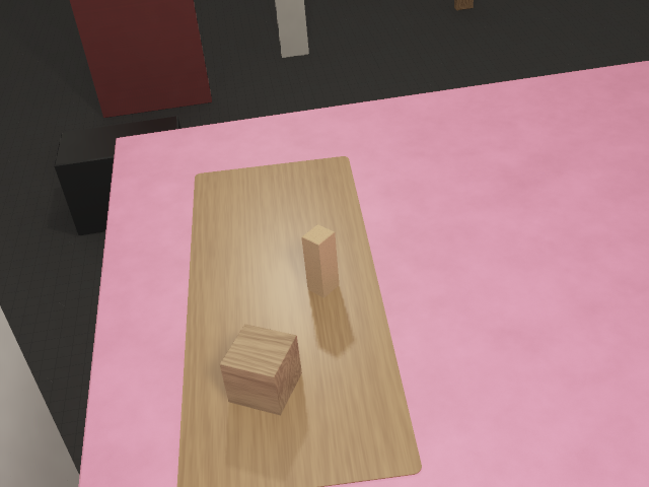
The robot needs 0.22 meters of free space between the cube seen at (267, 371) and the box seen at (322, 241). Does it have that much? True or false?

false

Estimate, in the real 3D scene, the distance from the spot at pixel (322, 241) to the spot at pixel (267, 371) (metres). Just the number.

0.16

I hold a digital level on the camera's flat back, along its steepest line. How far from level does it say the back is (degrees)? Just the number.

51

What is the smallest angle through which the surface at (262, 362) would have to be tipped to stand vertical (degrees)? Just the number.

90

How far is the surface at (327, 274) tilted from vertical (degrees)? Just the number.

1

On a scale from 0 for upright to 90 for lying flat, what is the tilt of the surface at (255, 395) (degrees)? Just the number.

0

